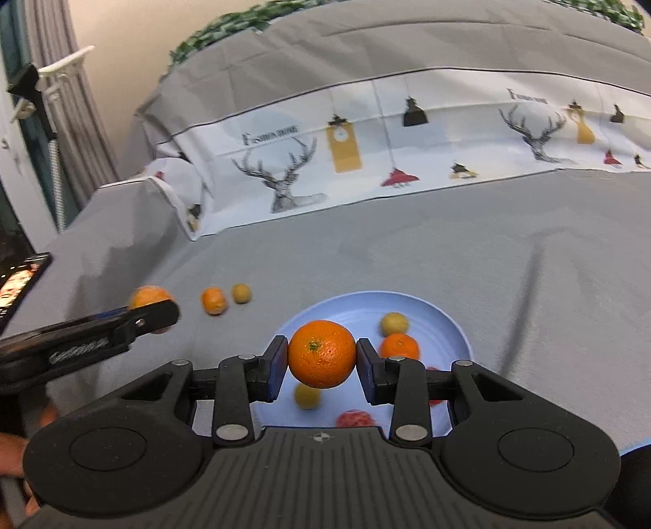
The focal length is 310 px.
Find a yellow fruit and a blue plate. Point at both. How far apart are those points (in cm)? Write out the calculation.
Yellow fruit: pixel (394, 322), depth ≈ 29.3 cm
Blue plate: pixel (442, 340), depth ≈ 27.5 cm
Difference in the image plane ≈ 4.8 cm
Depth difference = 29.3 - 27.5 = 1.8 cm
Straight-line distance = sqrt(difference in the image plane^2 + depth difference^2) = sqrt(4.8^2 + 1.8^2) = 5.1 cm
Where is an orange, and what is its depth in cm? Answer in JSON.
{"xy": [322, 353], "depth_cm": 12.7}
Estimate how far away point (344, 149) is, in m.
0.634
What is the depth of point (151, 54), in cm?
68.7
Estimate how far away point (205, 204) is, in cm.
68.0
